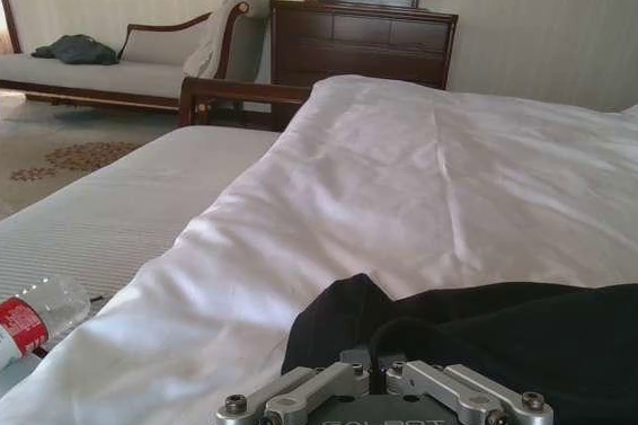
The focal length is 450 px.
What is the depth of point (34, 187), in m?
2.050
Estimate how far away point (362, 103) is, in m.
1.165
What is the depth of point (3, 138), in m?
2.646
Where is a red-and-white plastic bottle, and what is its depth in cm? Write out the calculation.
Position in the image: (54, 304)
Edge pixels: (11, 297), (40, 344)
Apparent size = √((40 - 11)² + (344 - 297)²) = 55 px
Real size ≈ 6.2 cm
Depth = focal length × real size / apparent size = 450 × 6.2 / 55 = 50.7 cm
